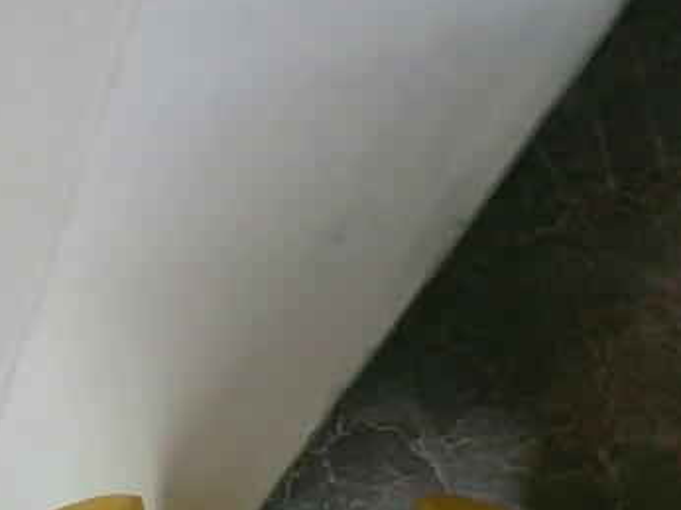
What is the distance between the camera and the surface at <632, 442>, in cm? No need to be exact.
9 cm.
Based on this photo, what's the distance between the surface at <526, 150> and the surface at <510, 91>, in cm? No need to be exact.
1 cm.
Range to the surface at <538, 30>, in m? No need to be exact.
0.08 m.
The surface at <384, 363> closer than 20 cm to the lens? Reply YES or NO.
YES.
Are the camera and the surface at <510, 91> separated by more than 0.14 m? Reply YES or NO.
NO.
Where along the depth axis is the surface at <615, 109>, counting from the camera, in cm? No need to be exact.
9 cm.
